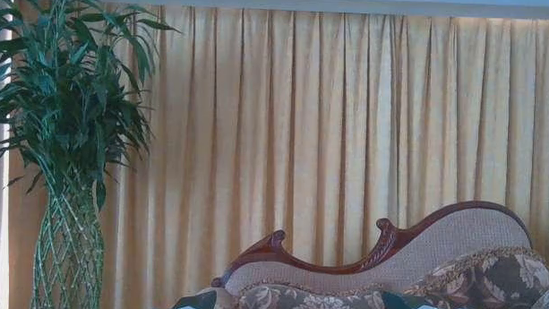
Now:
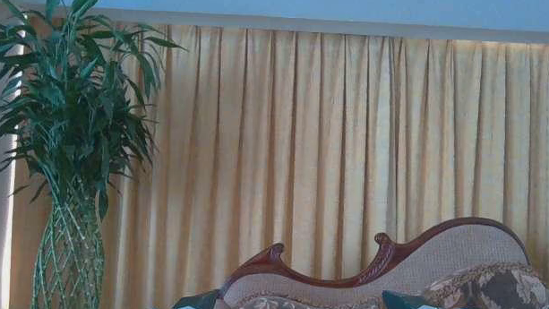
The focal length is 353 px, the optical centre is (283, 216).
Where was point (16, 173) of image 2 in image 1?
[10, 164]
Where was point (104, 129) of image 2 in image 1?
[98, 117]
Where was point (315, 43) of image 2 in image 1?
[314, 22]
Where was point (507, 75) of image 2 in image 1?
[511, 54]
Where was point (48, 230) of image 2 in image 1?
[46, 222]
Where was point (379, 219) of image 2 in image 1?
[380, 204]
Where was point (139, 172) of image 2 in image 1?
[136, 160]
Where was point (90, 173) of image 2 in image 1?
[86, 162]
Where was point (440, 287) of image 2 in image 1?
[442, 273]
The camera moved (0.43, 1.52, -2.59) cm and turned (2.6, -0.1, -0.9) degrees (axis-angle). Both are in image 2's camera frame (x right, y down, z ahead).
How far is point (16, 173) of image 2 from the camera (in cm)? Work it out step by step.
Match in image 1: (10, 164)
Lens distortion: small
With the camera's turn undone = (10, 164) rotated by (-2.6, 0.1, 0.9) degrees = (13, 176)
Disparity in x = 13 - 16 = -3 px, too small to triangulate
Depth by eye: about 230.6 cm
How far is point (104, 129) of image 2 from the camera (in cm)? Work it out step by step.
Match in image 1: (98, 117)
Lens distortion: small
With the camera's turn undone = (98, 117) rotated by (-2.6, 0.1, 0.9) degrees = (102, 131)
Disparity in x = 102 - 104 = -2 px, too small to triangulate
Depth by eye: about 166.0 cm
